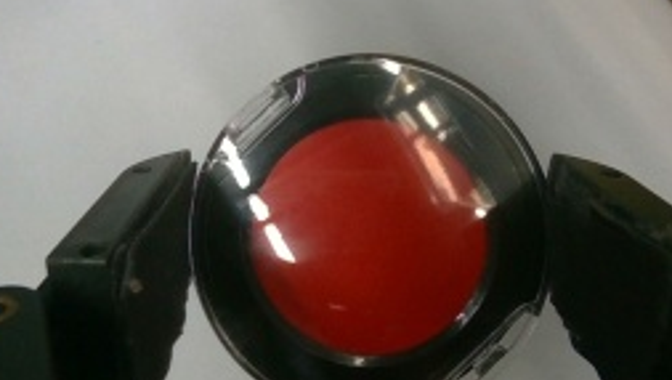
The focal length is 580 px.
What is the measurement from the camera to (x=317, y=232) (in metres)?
0.086

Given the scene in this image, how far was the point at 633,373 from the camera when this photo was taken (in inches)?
3.00

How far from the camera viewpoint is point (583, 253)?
0.085 m

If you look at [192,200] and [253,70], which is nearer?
[192,200]

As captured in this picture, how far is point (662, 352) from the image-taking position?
0.071 m

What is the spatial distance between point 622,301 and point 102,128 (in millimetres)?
184

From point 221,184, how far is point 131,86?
142 mm

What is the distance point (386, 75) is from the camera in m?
0.087

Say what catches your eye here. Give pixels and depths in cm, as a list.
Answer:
- round red-centred case [373, 237]: 8.6 cm

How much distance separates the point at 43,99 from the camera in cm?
20.9

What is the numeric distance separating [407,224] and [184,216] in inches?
1.36

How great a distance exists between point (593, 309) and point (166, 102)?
0.169 metres

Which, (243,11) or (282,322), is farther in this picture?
(243,11)

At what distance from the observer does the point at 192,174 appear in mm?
93

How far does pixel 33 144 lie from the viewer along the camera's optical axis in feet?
0.675

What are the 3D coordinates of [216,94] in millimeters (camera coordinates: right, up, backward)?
(-45, 36, -213)

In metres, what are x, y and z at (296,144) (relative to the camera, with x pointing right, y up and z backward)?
(-0.006, 0.007, -0.087)

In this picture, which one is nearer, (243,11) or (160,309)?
(160,309)
